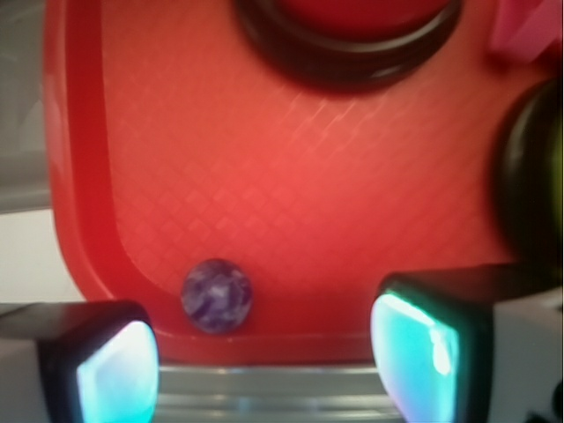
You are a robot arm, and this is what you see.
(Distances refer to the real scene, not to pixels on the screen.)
distance from the spot at pixel (53, 248) to the spot at pixel (139, 85) is roughly 8.2 centimetres
The spot at pixel (354, 288) appears at a camera distance of 11.4 centimetres.
Of the pair the spot at pixel (449, 18) and the spot at pixel (204, 395), the one farther out is the spot at pixel (204, 395).
Measured from the camera, the farther of the spot at pixel (416, 140) and the spot at pixel (374, 41) is the spot at pixel (416, 140).
